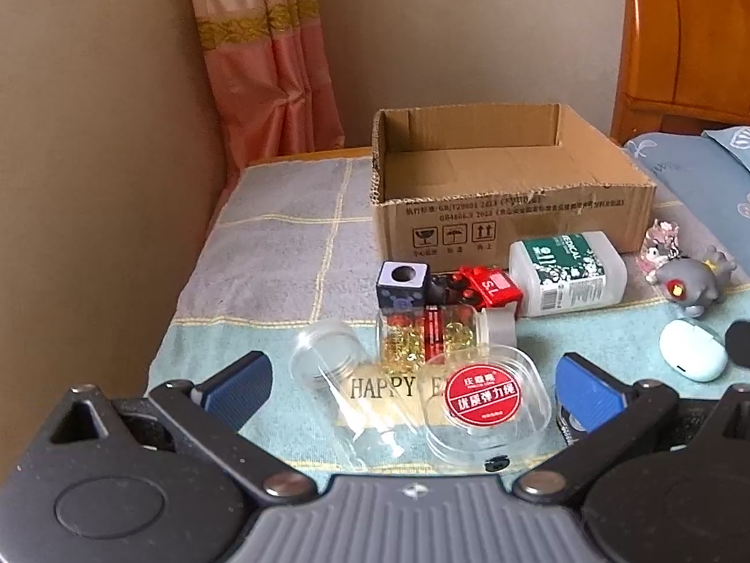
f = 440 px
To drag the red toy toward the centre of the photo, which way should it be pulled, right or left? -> Left
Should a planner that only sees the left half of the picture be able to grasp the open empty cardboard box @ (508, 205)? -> No
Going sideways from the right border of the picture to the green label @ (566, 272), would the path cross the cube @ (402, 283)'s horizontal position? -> No
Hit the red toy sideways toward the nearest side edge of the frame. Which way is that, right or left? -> Right
